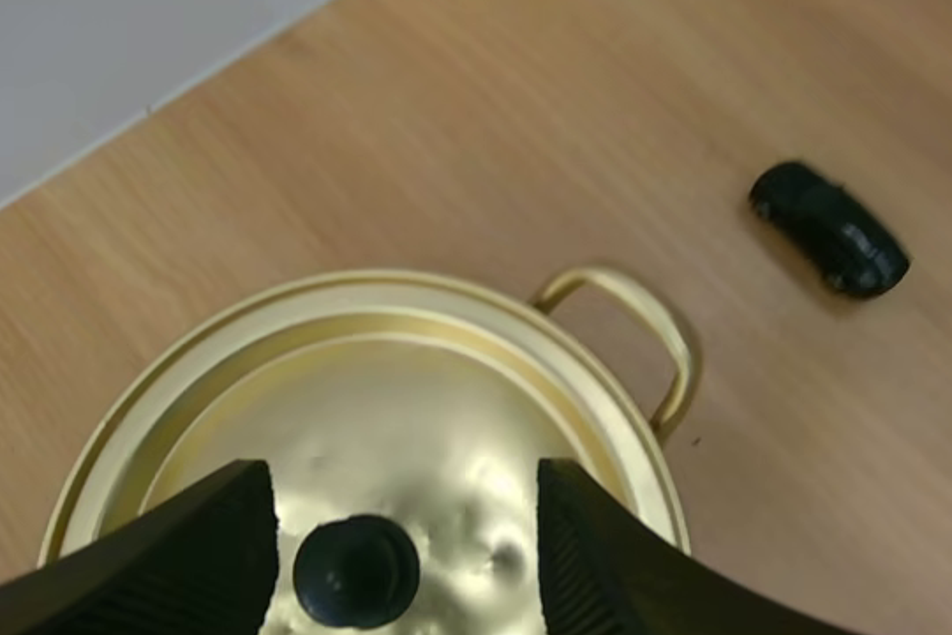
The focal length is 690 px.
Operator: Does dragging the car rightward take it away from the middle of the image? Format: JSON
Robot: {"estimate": "yes"}
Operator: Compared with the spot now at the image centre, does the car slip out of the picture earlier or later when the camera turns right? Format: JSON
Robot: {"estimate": "later"}
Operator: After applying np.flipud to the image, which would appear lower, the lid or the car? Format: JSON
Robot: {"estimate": "the car"}
